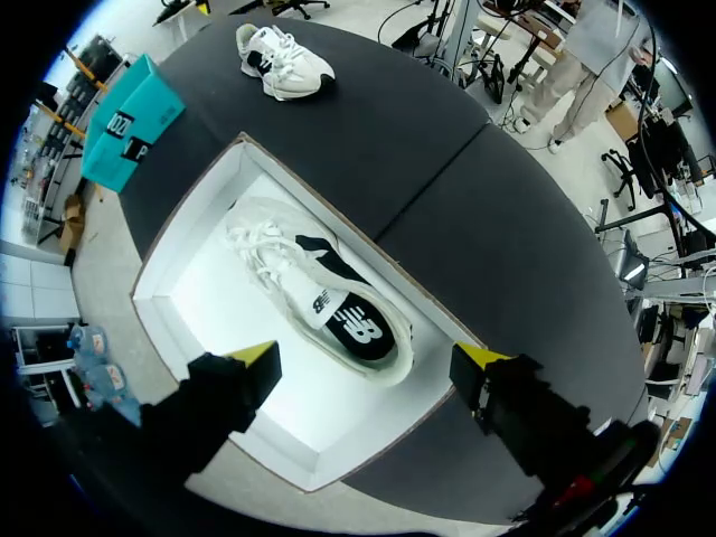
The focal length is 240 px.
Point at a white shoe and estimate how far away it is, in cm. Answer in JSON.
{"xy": [520, 123], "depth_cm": 112.2}
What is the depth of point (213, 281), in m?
0.312
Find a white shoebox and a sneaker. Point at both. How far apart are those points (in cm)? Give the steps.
White shoebox: at (324, 422), depth: about 28.9 cm
Sneaker: at (286, 251), depth: about 23.2 cm
Offset in the image plane: about 24.9 cm
Depth offset = 28.9 - 23.2 = 5.7 cm
Total distance = sqrt(offset in the image plane^2 + depth offset^2) = sqrt(24.9^2 + 5.7^2) = 25.5 cm
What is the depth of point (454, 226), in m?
0.321
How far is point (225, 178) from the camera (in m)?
0.266
